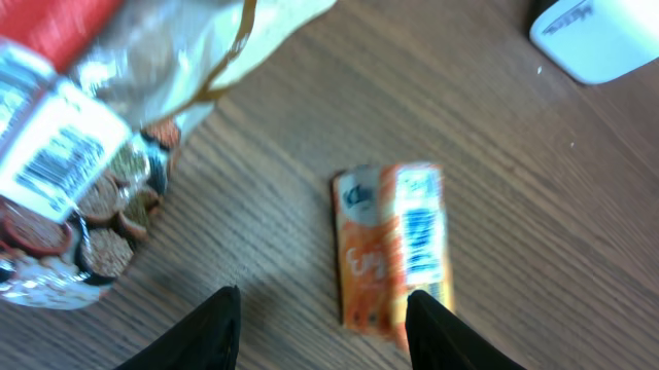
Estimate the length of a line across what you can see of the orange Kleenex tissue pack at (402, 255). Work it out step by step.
Actual size: about 5.0 cm
Edges: (339, 260), (446, 252)
Size in the image = sqrt((446 - 339)^2 + (260 - 252)^2) = 107 px
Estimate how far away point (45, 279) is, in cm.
10.8
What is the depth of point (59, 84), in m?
0.107
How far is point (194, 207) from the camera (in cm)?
14.9
